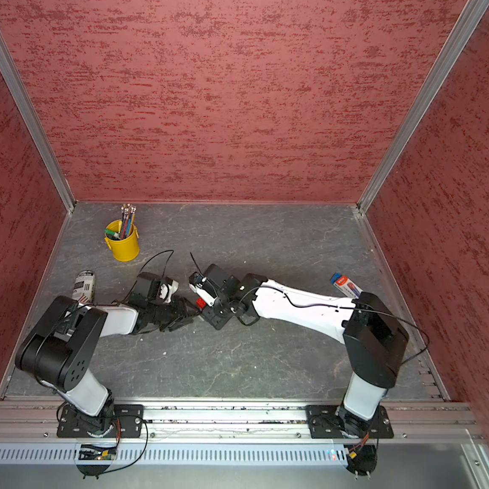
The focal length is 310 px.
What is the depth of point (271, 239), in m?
1.131
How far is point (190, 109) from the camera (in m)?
0.950
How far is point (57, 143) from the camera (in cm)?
105.2
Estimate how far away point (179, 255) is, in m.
1.078
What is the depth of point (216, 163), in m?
1.110
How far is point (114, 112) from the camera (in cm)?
96.2
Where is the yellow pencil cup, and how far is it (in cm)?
(123, 249), 101.0 cm
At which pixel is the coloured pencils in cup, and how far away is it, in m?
(128, 211), 0.970 m
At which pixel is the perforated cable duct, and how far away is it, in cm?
(127, 455), 71.7 cm
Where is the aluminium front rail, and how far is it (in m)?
(212, 420), 0.768 m
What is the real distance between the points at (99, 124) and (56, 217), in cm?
41.3
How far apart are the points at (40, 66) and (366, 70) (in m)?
0.919
